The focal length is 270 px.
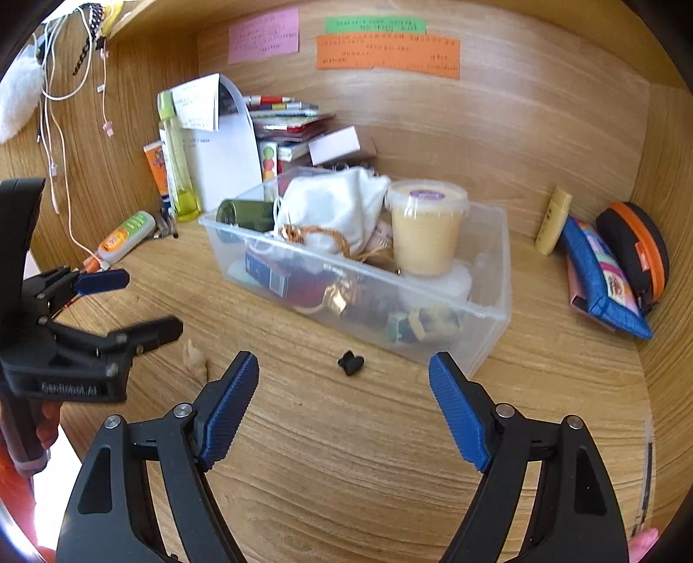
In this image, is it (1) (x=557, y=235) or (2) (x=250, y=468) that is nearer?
(2) (x=250, y=468)

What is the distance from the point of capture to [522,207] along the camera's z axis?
12.71 inches

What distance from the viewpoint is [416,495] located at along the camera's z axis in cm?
12.0

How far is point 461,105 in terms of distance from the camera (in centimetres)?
27.3

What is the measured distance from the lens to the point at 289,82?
0.331m

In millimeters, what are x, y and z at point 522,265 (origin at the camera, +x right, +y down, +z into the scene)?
(232, -29, 289)

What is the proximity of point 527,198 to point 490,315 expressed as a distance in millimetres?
305

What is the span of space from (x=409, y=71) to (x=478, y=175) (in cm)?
17.9

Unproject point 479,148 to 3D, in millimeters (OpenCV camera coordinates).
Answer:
(191, -195, 301)

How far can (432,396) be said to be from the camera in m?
0.172

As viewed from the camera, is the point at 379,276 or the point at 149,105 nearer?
the point at 379,276

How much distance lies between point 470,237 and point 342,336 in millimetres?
173

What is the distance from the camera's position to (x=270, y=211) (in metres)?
0.241

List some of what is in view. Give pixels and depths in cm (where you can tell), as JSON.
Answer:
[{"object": "clear plastic box", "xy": [492, 323]}, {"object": "dark green jar", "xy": [245, 215], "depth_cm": 21.7}, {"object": "cream tub", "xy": [427, 230], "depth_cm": 18.2}, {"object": "yellow tube", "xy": [552, 221], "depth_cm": 27.4}, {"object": "white cloth pouch", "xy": [342, 204], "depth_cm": 20.2}]

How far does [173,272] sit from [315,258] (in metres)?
0.214

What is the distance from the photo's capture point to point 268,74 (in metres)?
0.328

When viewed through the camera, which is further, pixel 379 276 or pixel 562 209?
pixel 562 209

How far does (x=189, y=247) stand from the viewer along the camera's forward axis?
315 millimetres
